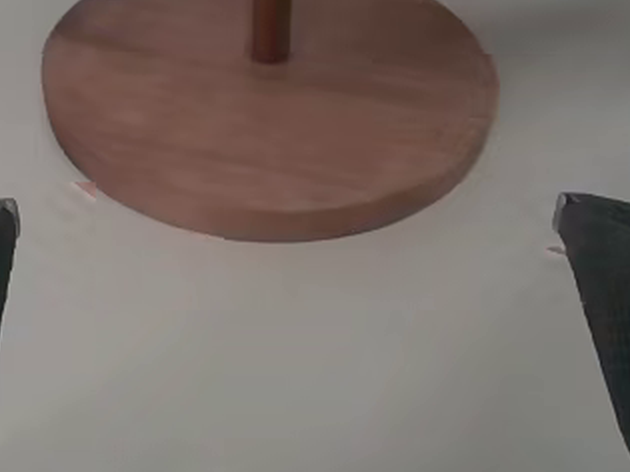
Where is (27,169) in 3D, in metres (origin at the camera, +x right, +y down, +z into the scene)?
(-0.077, -0.018, 0.204)

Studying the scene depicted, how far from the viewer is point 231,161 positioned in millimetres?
199

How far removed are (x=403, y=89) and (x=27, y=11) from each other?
0.131m

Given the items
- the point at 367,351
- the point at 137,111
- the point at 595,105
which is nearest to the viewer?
the point at 367,351

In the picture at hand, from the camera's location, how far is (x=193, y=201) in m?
0.190

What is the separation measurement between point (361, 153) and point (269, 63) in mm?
45

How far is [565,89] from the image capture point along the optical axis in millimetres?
257

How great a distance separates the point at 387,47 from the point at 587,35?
8.2 centimetres

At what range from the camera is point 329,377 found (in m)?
0.170

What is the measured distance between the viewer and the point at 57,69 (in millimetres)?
220

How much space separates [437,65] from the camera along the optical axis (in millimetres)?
240

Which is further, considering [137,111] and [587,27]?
[587,27]

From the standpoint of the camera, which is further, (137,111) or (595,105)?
(595,105)

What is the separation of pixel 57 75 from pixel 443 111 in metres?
0.110

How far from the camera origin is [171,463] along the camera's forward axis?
5.92 inches

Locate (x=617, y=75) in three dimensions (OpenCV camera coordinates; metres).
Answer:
(0.097, -0.053, 0.265)

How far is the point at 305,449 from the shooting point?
0.514ft

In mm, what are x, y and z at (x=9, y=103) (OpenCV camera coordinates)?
(-90, -39, 221)

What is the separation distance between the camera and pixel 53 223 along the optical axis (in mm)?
192

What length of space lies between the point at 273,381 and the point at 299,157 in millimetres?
62

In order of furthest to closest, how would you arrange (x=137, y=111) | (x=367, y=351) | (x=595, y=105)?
(x=595, y=105), (x=137, y=111), (x=367, y=351)

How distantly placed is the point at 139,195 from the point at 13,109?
0.057 metres
